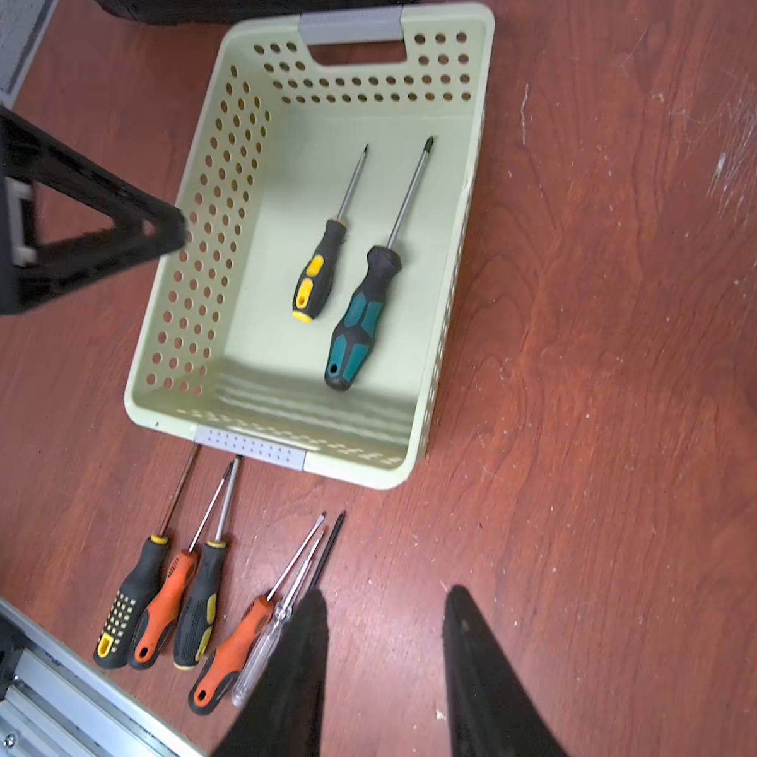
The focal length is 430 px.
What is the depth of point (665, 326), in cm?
28.8
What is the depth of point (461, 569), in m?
0.296
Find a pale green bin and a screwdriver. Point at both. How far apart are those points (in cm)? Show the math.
Pale green bin: pixel (226, 385), depth: about 36.7 cm
Screwdriver: pixel (352, 340), depth: about 31.6 cm
Difference in the image plane: about 11.8 cm
Depth difference = 36.7 - 31.6 = 5.1 cm
Total distance = sqrt(difference in the image plane^2 + depth difference^2) = sqrt(11.8^2 + 5.1^2) = 12.9 cm
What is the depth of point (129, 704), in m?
0.348
